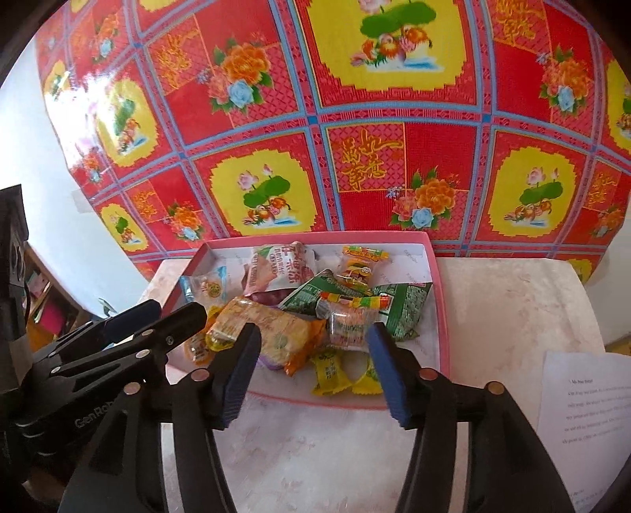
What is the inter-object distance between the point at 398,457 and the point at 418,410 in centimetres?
11.3

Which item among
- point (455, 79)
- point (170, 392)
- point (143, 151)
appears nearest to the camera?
point (170, 392)

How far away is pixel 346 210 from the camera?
23.8 cm

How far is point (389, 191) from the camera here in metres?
0.21

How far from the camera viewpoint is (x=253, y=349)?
10.5cm

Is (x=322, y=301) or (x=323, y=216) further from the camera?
(x=323, y=216)

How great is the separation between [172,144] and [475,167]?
0.30 meters

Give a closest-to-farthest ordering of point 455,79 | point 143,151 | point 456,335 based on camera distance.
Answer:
point 455,79 < point 456,335 < point 143,151

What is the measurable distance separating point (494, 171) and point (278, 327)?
0.23m

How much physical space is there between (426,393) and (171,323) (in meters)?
0.13

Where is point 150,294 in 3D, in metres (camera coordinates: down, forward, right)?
(0.044, 0.301, -0.249)

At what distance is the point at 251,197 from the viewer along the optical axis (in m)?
0.25

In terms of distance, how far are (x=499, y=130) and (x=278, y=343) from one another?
9.85 inches

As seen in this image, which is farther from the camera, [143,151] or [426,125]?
[143,151]

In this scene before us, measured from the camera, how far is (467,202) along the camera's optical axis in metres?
0.20

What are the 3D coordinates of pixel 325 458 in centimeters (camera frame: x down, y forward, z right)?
(14.2, 13.6, 0.7)

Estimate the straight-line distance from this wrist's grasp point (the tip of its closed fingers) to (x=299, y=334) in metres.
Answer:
0.05

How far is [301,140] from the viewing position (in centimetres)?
19.2

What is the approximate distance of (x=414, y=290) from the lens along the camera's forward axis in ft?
0.62

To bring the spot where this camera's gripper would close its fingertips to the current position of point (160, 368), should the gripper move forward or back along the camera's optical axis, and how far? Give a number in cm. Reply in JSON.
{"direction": "back", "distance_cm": 4.8}

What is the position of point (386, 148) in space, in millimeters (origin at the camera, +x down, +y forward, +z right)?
(-98, 182, 60)

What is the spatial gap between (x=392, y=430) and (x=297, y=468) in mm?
77

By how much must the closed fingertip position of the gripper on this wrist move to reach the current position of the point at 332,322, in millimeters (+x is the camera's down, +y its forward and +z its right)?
(6, 46, 11)

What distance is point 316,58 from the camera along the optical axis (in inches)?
5.28

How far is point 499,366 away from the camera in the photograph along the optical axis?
0.486ft

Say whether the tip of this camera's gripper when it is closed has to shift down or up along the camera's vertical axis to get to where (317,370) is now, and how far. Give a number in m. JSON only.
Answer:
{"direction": "down", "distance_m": 0.043}

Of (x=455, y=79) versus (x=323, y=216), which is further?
(x=323, y=216)
